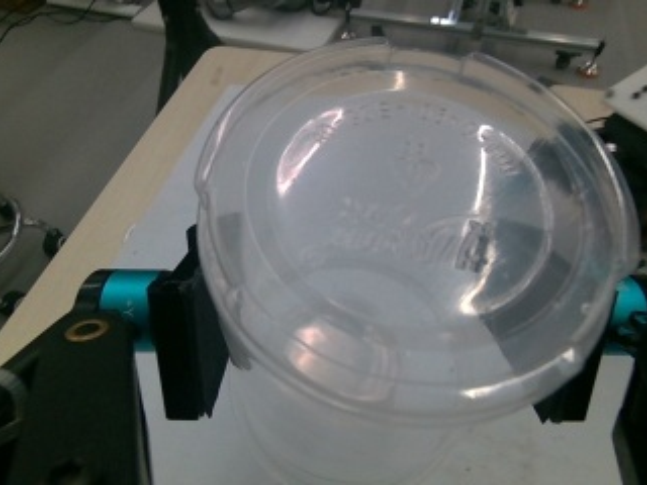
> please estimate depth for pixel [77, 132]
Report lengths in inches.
58in, roughly.
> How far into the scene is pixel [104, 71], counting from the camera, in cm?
Roughly 168cm.
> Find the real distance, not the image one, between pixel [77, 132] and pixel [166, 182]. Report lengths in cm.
Straight line: 126cm.
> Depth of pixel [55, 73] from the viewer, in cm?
It's 168cm away.
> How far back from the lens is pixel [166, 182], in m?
0.45m.
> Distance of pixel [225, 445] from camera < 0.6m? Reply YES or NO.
YES
